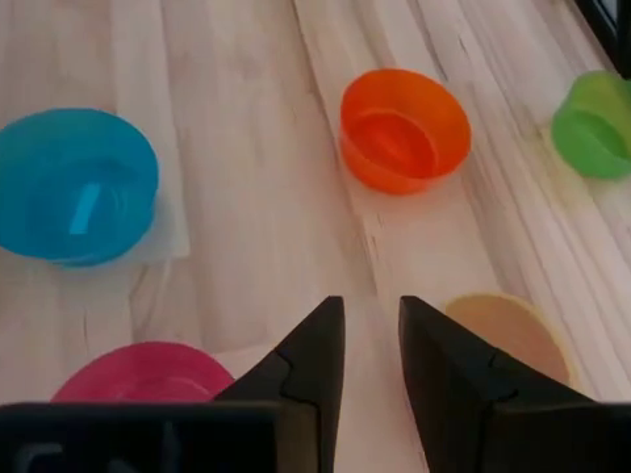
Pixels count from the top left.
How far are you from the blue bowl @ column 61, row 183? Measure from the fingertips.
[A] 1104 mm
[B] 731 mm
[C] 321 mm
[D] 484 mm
C
